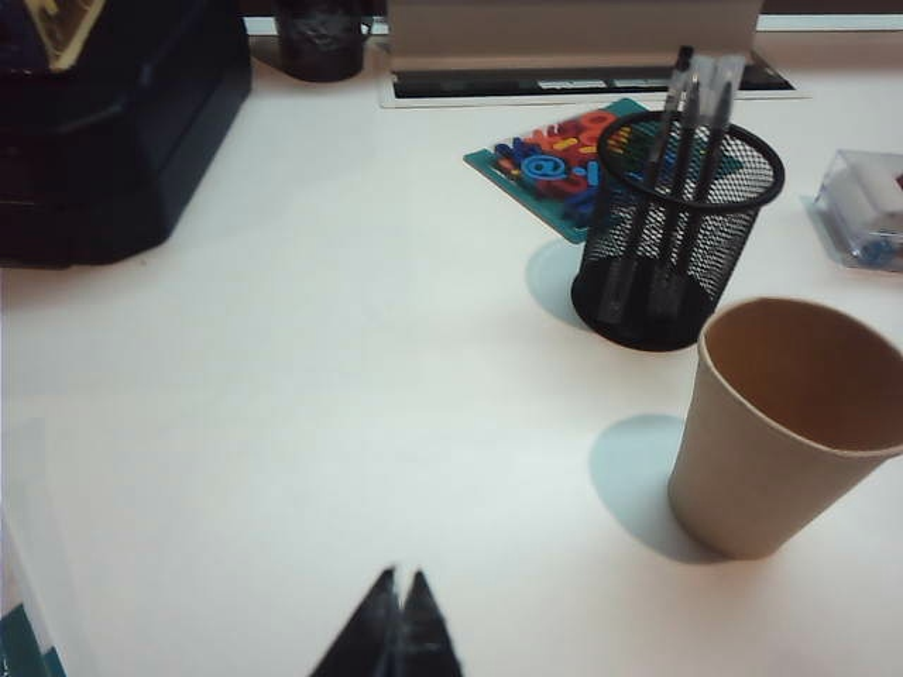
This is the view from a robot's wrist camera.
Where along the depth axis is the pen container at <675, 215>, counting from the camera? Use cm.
It's roughly 29.5 cm from the lens.

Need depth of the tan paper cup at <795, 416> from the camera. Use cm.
27.4 cm from the camera.

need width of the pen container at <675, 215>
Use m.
Just about 0.075 m.

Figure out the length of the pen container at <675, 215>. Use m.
Estimated 0.119 m.

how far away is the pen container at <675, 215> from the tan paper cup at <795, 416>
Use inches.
About 4.0 in.

